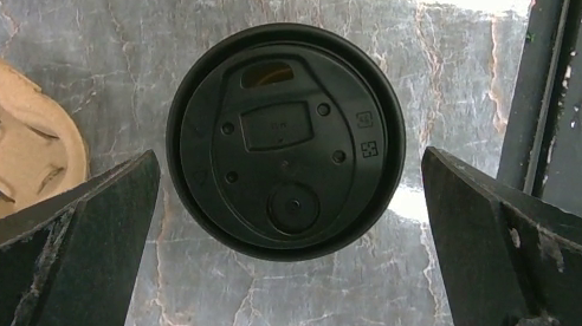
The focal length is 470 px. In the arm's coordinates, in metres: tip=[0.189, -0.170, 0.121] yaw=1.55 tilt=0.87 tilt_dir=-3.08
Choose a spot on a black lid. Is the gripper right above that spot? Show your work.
Black lid: pixel (285, 132)
Where the gripper would land: (293, 157)
Offset right in the image ≈ -0.003 m
Offset up in the image ≈ 0.009 m
Image right, in the arm's axes = (cos(yaw), sin(yaw)) = (cos(1.55), sin(1.55)) = (0.021, 1.000)
Image up, in the arm's axes = (-sin(yaw), cos(yaw)) = (-1.000, 0.021)
Move = offset right * image right + offset up * image up = -0.003 * (0.021, 1.000) + 0.009 * (-1.000, 0.021) = (-0.009, -0.003) m
New position = tip + move = (0.189, -0.170) + (-0.009, -0.003) = (0.180, -0.173) m
Distance to move = sqrt((-0.009)^2 + (-0.003)^2) = 0.009 m
Lined up (within 0.02 m)? 0.009 < 0.02, so yes
